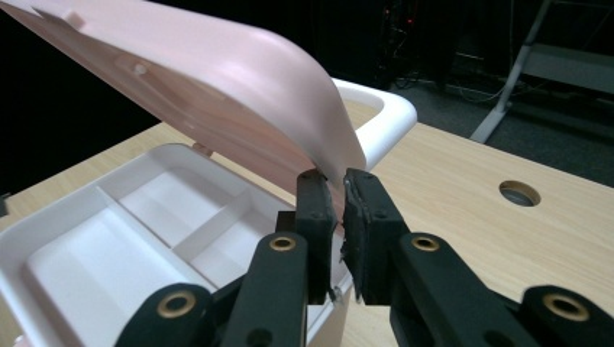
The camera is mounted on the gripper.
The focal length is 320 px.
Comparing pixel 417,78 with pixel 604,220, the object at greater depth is pixel 417,78.
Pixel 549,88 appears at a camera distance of 180.4 centimetres.
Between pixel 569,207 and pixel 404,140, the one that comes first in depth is pixel 569,207.
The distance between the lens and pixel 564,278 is 32.3 centimetres.
